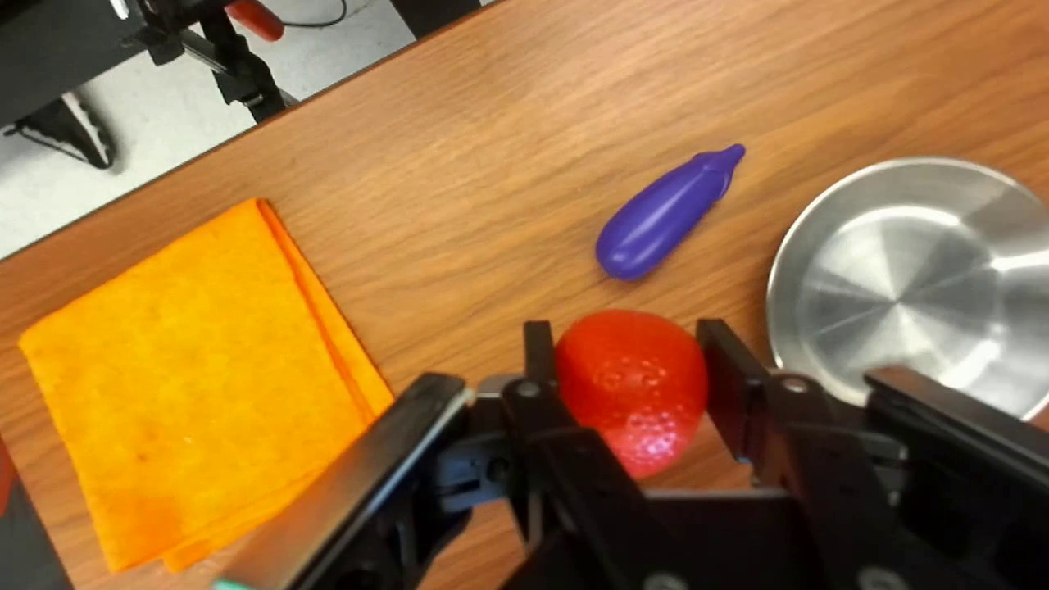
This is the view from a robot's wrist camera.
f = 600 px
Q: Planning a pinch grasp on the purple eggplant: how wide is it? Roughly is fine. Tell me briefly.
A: Close to 3 centimeters.
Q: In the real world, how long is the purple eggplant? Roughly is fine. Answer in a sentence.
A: My estimate is 9 centimeters.
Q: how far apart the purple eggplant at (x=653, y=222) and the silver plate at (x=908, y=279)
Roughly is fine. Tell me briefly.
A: Close to 14 centimeters.
